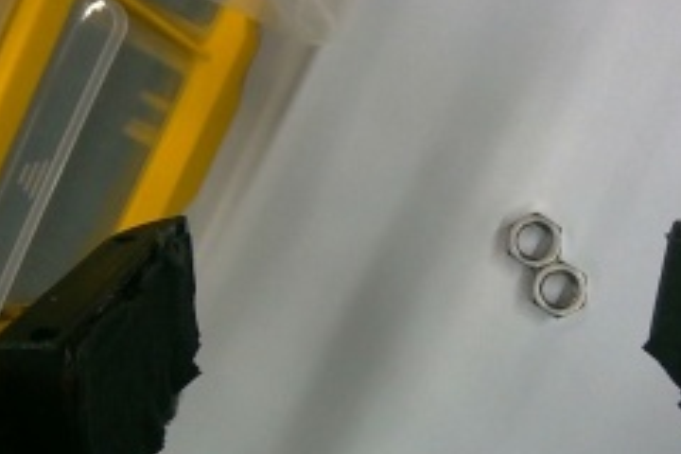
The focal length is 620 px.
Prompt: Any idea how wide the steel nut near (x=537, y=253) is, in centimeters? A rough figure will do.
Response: Probably around 2cm.

